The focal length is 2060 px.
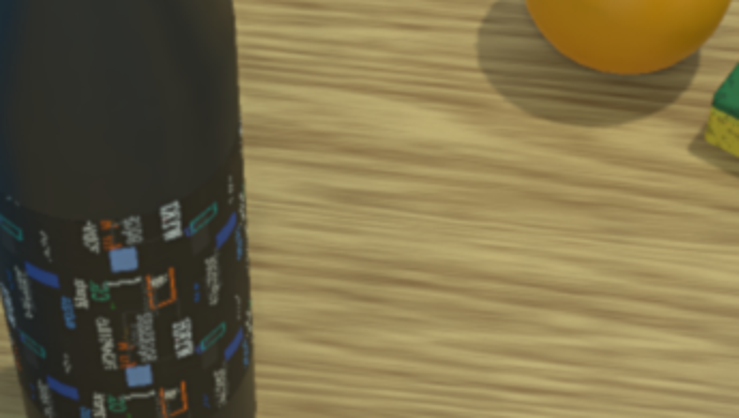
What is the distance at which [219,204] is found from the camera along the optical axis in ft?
1.87

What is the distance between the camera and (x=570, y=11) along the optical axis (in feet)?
2.44

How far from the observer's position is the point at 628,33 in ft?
2.42

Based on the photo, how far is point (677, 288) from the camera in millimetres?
721

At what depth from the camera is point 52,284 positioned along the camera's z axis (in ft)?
1.88

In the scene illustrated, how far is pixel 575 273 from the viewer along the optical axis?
72.5 cm
